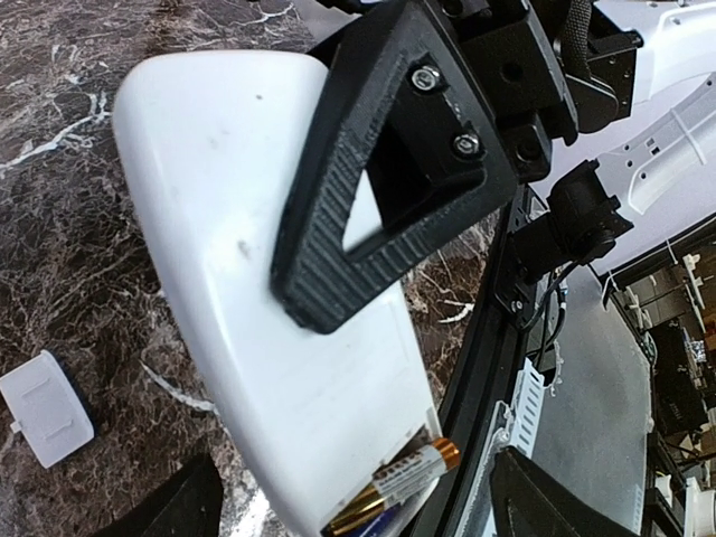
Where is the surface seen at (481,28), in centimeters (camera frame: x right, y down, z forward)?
(3.7, -6.7, 8.8)

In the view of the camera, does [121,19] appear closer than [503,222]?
Yes

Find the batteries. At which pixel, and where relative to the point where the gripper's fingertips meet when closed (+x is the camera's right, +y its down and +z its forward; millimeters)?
(394, 488), offset (9, 2, -6)

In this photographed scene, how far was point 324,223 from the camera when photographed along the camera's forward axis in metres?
0.071

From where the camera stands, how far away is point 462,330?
32.7 centimetres

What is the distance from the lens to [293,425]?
0.071m

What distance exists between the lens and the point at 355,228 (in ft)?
0.264

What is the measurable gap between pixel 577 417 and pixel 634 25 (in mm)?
408

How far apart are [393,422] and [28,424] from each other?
0.171m

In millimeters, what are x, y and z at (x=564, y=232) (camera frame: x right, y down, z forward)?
(225, -40, 356)

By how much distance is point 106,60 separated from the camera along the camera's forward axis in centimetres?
23.6

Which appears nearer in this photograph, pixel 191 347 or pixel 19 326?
pixel 191 347

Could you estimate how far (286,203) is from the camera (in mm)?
72

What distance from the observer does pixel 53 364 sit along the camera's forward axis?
14.4 cm

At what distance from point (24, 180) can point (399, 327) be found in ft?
0.762

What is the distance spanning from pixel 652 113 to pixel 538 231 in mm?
331

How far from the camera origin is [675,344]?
8.038 ft

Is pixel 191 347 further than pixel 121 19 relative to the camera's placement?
No
